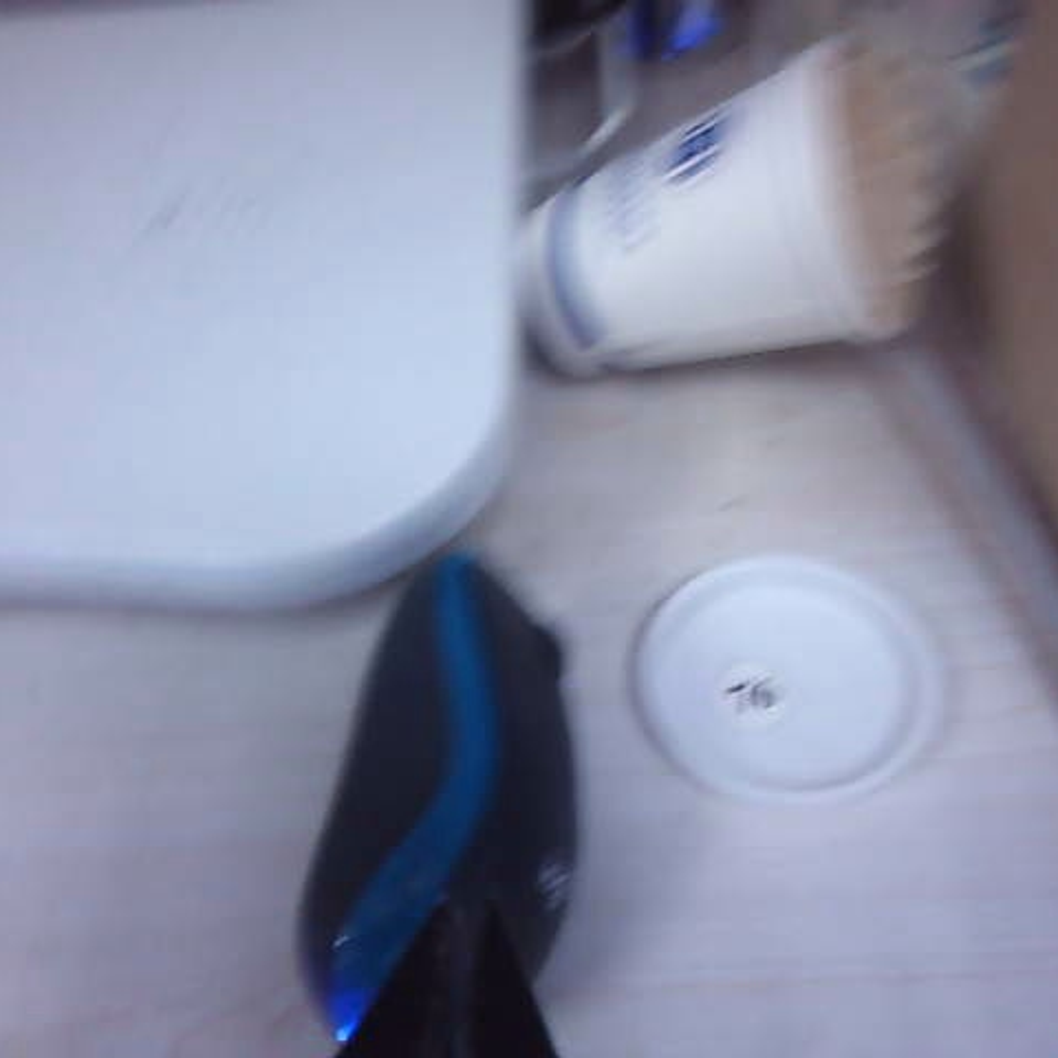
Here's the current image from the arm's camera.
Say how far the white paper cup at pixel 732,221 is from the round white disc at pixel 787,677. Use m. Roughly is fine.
About 0.11 m apart.

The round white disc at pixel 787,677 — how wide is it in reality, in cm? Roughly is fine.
About 7 cm, judging by the image.

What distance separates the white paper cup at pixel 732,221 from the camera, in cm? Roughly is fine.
Approximately 25 cm.

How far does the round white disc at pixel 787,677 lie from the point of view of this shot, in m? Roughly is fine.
Around 0.24 m.

